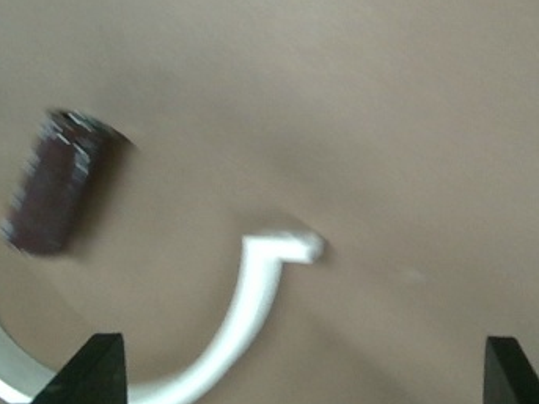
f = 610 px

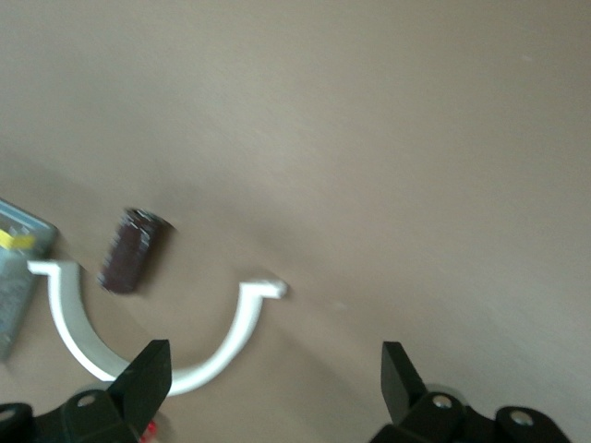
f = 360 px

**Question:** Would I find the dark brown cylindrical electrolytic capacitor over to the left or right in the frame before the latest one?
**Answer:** left

